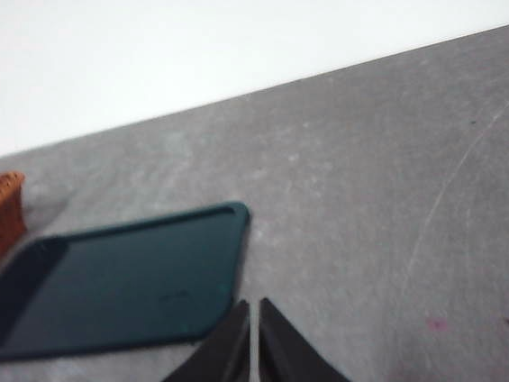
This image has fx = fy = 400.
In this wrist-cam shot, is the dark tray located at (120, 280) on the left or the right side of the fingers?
left
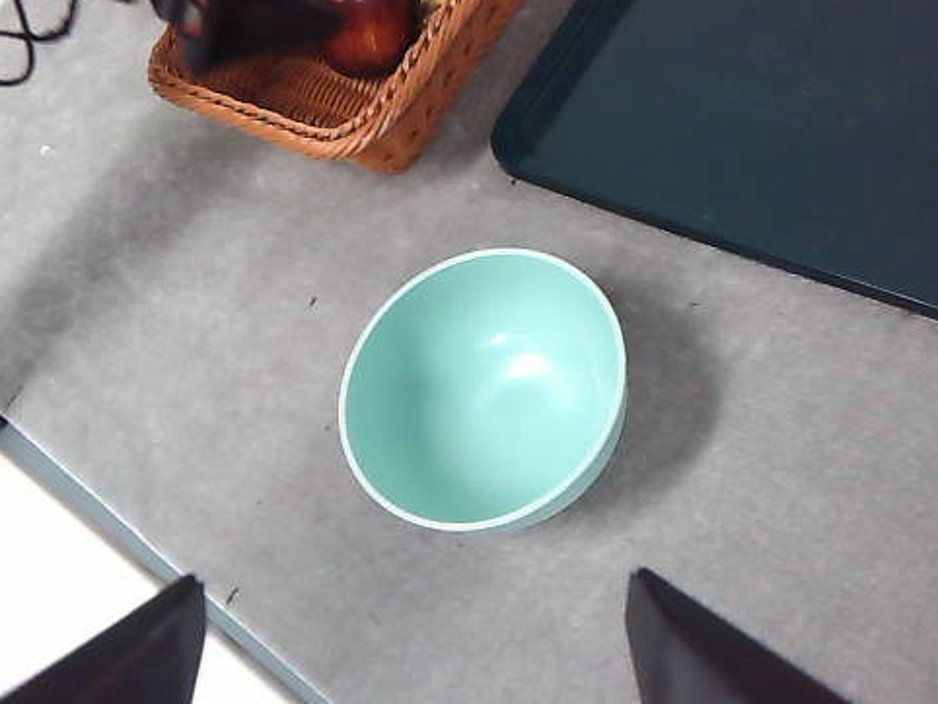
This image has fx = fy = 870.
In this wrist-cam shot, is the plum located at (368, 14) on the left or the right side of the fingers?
left
